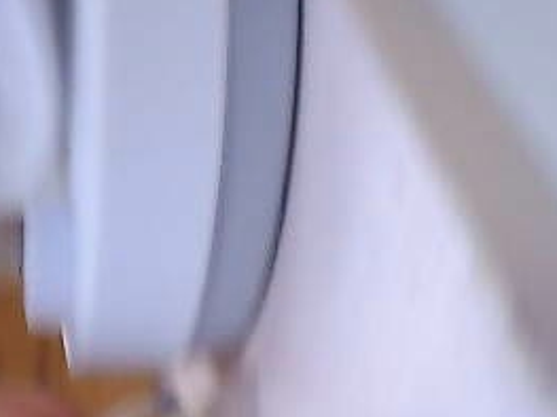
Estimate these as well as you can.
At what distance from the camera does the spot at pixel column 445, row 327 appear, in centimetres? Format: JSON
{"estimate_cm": 16.4}
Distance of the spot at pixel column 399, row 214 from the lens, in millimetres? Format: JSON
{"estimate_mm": 187}
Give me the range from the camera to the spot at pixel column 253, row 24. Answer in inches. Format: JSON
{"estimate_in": 9.8}
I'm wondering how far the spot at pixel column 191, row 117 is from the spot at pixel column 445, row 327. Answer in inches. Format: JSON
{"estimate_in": 4.3}
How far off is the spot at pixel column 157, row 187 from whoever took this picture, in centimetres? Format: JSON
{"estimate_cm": 25.4}
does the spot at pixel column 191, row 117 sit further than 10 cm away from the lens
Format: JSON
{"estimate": true}
